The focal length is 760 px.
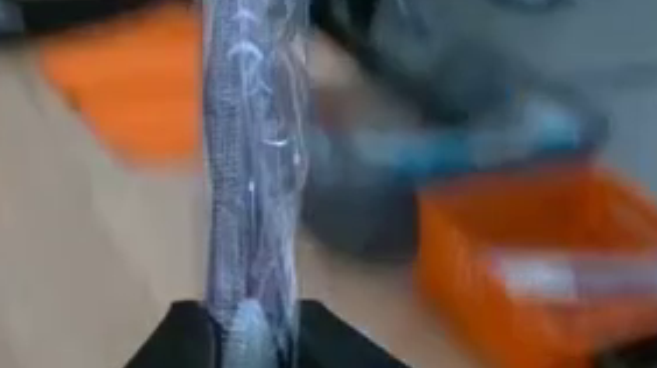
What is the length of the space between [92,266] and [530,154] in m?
0.270

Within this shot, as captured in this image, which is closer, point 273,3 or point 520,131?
point 273,3

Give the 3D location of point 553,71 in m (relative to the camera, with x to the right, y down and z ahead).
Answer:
(0.836, -0.432, 3.156)

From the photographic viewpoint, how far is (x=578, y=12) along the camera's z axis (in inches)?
149.43

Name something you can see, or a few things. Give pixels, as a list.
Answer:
- clear wrapper (241,131)

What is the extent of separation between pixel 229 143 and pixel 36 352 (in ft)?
0.917

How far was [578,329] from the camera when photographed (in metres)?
0.385

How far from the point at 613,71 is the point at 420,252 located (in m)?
3.050

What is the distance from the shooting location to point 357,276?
1.516 feet

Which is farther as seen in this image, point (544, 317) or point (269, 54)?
point (544, 317)

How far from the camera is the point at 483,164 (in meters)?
0.468

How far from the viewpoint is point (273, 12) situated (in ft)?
0.404

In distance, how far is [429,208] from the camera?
434mm

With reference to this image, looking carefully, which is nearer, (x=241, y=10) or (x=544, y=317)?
(x=241, y=10)

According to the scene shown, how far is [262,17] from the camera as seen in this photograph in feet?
0.399

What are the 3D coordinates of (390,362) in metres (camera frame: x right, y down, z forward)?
(0.006, 0.020, 0.086)

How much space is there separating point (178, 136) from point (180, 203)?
2.98 inches

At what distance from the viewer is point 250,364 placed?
10.2cm
